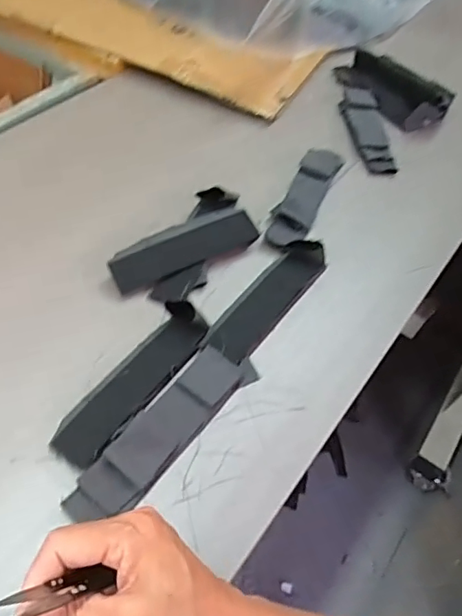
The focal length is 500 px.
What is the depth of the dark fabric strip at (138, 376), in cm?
47.2
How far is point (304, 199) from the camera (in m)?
0.645
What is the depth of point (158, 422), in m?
0.443
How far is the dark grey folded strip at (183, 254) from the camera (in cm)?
57.9
